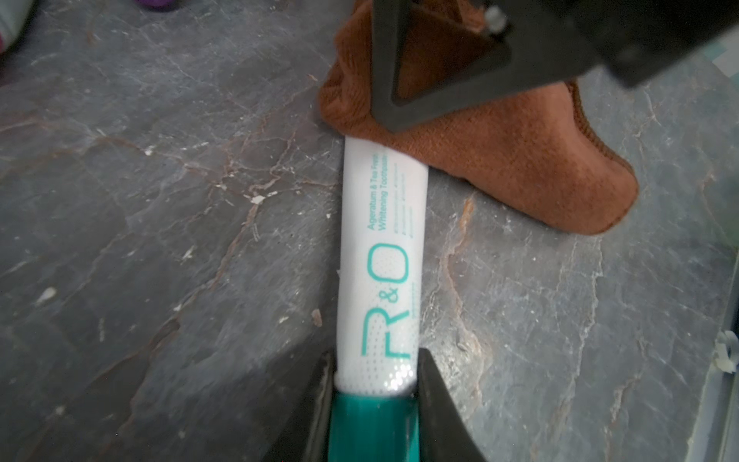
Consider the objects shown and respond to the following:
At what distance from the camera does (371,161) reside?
113 millimetres

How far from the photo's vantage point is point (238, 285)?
101 millimetres

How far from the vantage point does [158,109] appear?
11.6cm

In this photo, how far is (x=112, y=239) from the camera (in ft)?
0.31

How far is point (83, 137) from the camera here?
105 millimetres

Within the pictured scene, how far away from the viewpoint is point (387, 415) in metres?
0.07

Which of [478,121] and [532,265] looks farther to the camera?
[532,265]

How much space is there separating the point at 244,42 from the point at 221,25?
1.6 cm

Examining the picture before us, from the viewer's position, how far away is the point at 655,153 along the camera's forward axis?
0.694 ft

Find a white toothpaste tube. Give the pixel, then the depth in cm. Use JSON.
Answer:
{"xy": [380, 259], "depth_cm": 9.1}

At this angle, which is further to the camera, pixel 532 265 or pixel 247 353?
pixel 532 265

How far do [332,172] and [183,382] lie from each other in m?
0.10

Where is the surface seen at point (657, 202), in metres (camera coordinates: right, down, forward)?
(0.210, -0.016, 0.189)

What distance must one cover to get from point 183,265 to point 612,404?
0.20 metres

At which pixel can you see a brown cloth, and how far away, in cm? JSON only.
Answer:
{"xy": [500, 160], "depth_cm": 11.5}

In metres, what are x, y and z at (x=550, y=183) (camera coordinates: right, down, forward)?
(0.083, -0.018, 0.119)

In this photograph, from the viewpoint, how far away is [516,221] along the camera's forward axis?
0.484 feet

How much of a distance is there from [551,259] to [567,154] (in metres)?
0.06

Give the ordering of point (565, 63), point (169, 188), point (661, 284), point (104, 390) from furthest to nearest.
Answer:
point (661, 284), point (169, 188), point (104, 390), point (565, 63)
